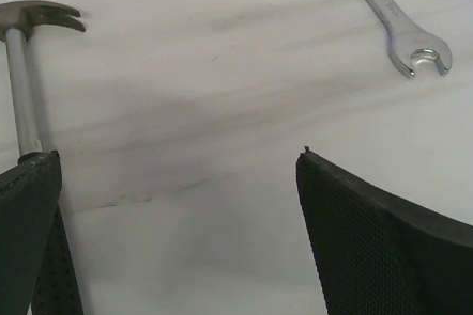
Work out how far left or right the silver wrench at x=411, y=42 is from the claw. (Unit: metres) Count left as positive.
-0.143
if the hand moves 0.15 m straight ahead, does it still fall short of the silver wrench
no
